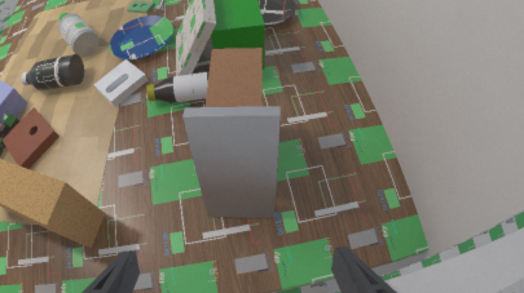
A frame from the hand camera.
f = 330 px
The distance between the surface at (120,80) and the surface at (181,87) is 152 millimeters.
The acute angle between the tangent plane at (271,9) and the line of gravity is 90°.
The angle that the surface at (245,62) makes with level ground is 0°.
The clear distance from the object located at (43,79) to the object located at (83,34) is 22 millimeters.
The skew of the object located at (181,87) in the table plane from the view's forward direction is 83°.
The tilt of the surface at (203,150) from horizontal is 77°.
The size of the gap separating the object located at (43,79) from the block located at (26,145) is 47 millimeters.
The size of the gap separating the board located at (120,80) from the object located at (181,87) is 37 millimeters.
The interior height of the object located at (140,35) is 13 millimeters.
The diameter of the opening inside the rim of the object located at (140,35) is 142 millimeters.
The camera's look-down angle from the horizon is 60°.
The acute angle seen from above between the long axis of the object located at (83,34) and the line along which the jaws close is 51°.
